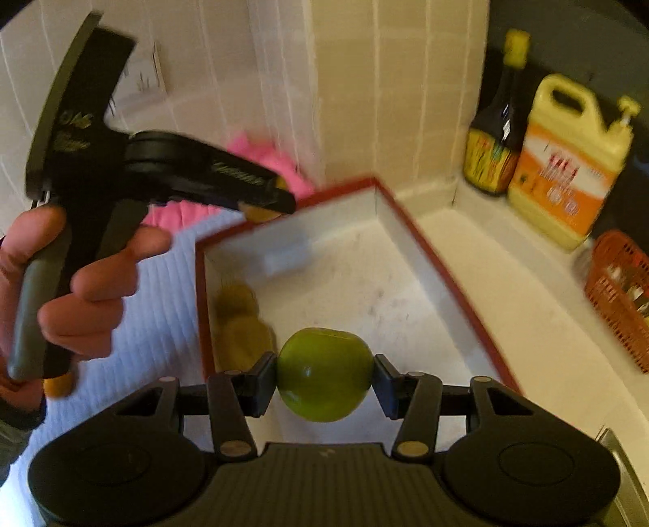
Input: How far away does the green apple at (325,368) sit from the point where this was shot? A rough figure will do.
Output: 5 in.
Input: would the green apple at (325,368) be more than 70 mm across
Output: No.
